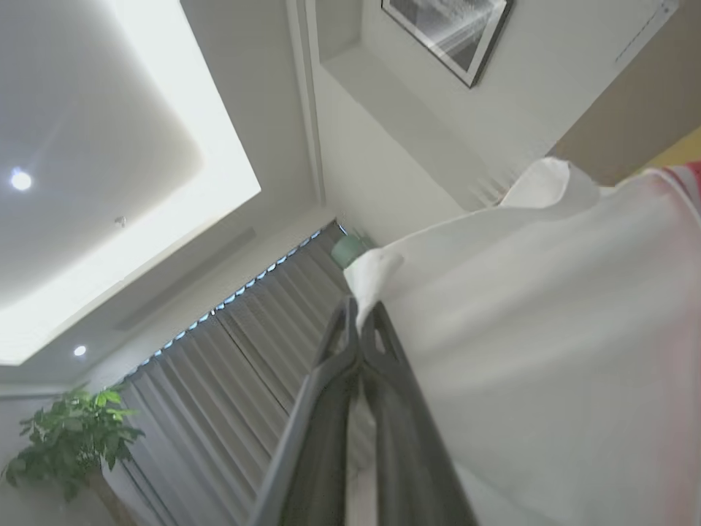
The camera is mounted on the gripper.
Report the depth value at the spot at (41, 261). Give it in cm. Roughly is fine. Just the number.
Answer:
204
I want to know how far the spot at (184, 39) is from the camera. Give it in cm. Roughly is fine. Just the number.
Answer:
166
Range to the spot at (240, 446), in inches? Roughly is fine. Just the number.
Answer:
120
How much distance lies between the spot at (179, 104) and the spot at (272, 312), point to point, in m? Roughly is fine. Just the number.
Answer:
1.99
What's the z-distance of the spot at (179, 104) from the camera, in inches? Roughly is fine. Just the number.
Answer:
76
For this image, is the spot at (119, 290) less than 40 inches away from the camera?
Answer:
Nope
